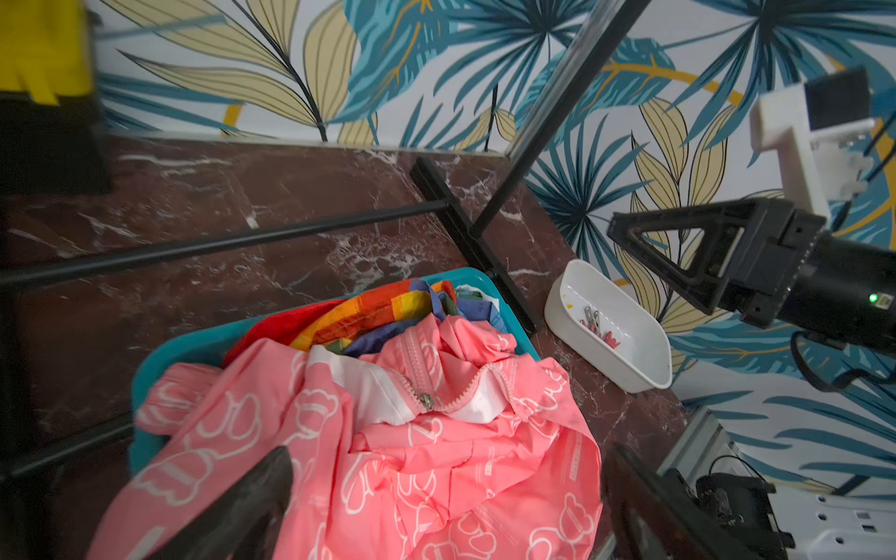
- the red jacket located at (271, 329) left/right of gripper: Left.
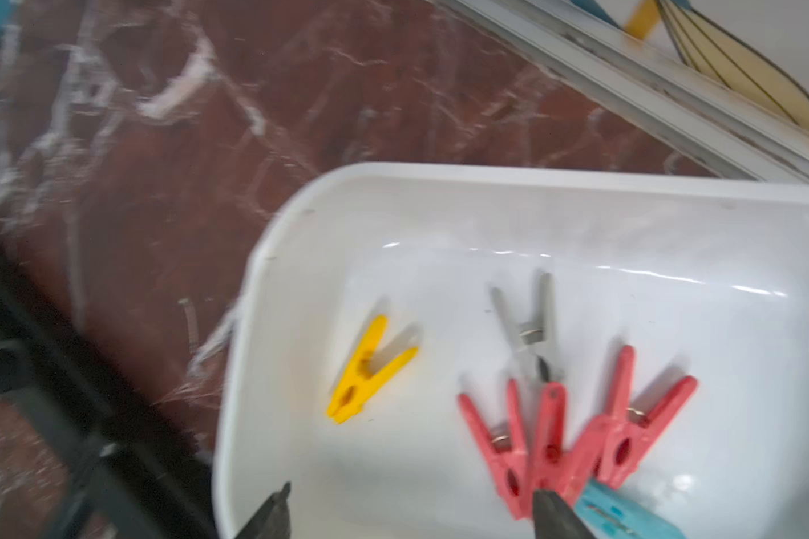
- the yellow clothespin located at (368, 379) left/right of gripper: Left.
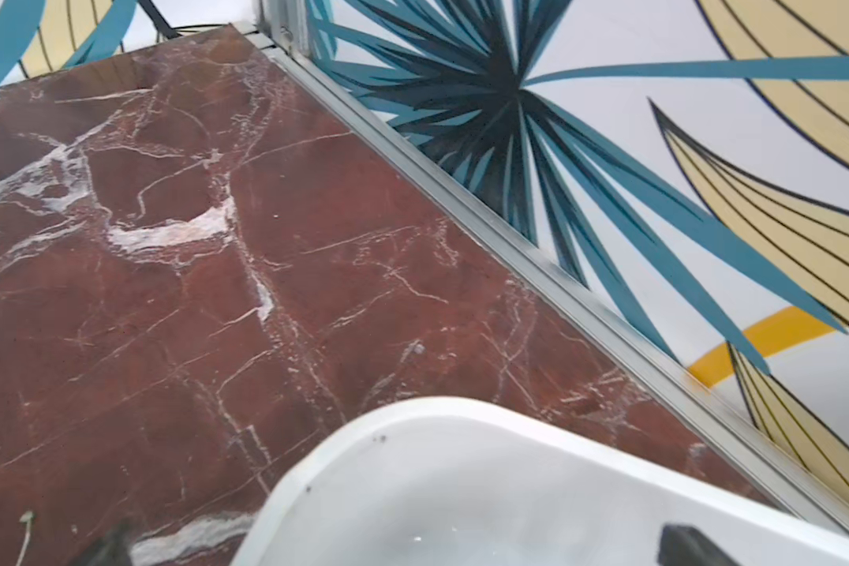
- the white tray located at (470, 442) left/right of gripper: Right.
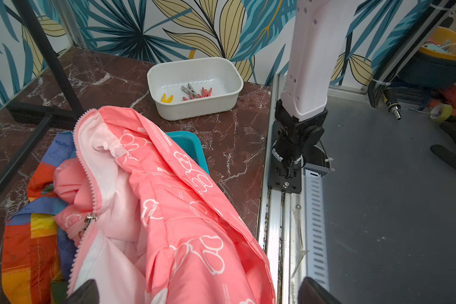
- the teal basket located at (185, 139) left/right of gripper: Left.
